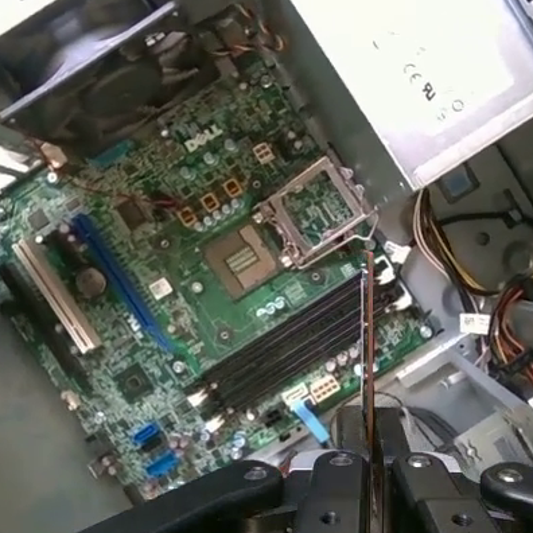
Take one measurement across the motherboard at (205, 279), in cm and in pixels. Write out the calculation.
Real size ≈ 25.0 cm
Endpoints: (49, 374), (358, 188)
Apparent size = √((358 - 49)² + (374 - 188)²) = 361 px
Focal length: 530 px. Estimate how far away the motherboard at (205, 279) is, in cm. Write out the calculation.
Depth = focal length · real size / apparent size = 530 · 25.0 / 361 = 36.7 cm
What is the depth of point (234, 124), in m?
0.36
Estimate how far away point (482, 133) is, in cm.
22.5
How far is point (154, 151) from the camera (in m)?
0.36
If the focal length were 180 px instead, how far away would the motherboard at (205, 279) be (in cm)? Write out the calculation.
Depth = focal length · real size / apparent size = 180 · 25.0 / 361 = 12.5 cm
